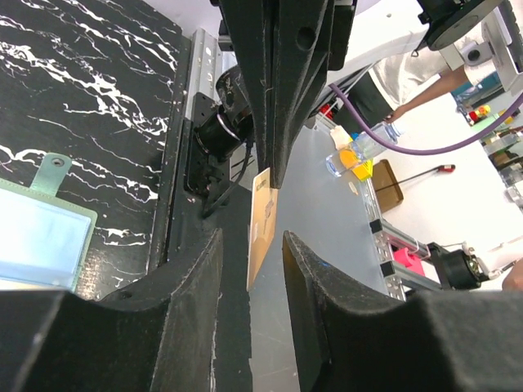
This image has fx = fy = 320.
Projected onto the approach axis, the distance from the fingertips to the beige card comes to 5 mm.
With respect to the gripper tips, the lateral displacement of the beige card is 3 mm to the right.
